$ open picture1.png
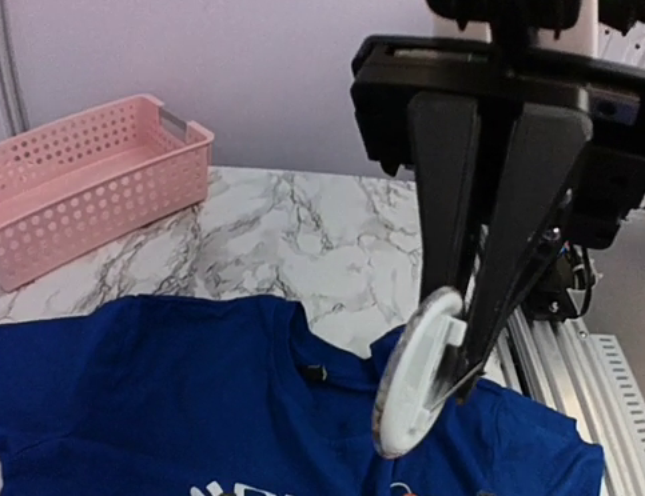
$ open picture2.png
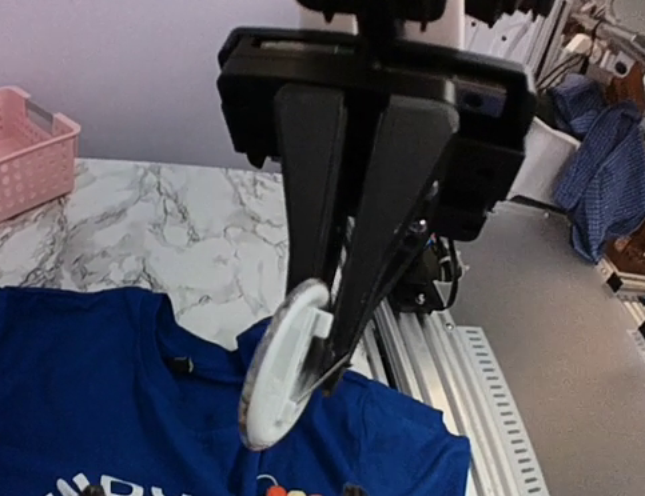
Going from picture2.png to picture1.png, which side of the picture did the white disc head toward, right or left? right
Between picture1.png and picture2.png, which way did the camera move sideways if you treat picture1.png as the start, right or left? right
